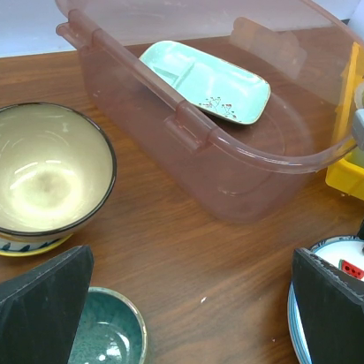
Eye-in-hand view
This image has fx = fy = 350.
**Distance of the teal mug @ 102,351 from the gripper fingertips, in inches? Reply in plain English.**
Something like 9.1in.

